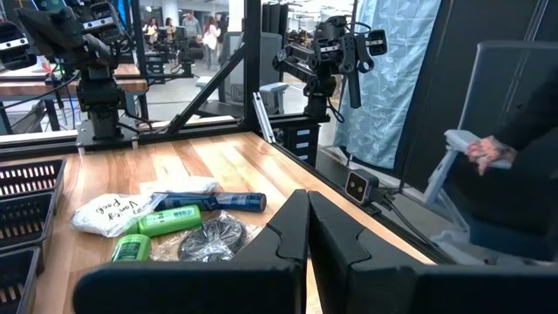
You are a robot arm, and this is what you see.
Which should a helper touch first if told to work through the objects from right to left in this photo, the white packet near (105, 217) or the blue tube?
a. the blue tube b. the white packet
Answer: a
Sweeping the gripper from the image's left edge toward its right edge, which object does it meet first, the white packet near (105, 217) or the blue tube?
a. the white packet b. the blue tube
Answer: a
